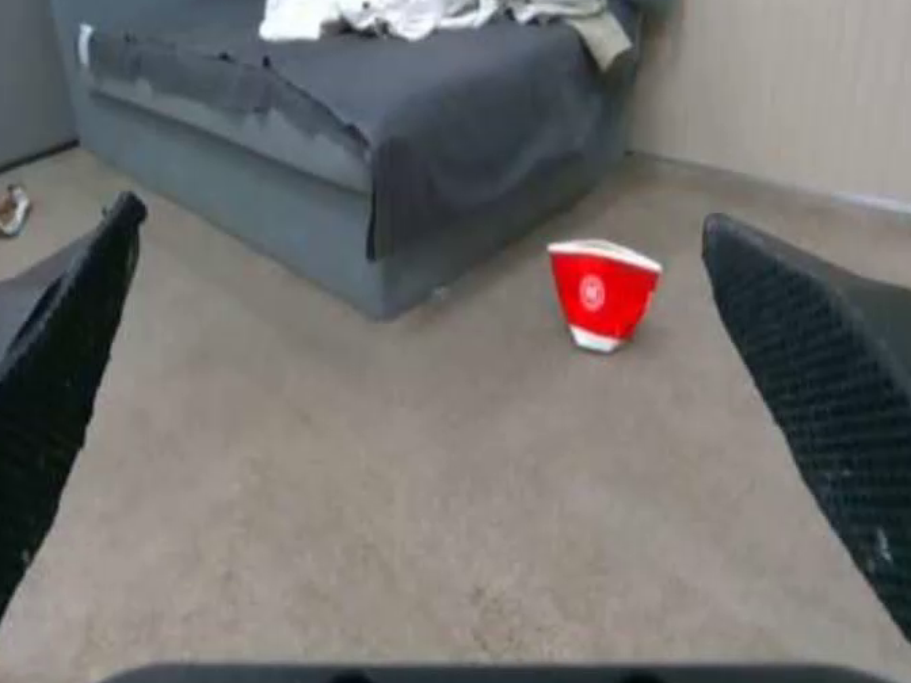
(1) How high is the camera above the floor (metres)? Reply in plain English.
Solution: The lens's height over the floor is 0.507 meters.
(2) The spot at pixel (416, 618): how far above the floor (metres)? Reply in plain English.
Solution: Measured up from the floor, the spot at pixel (416, 618) is at 0.000 meters.
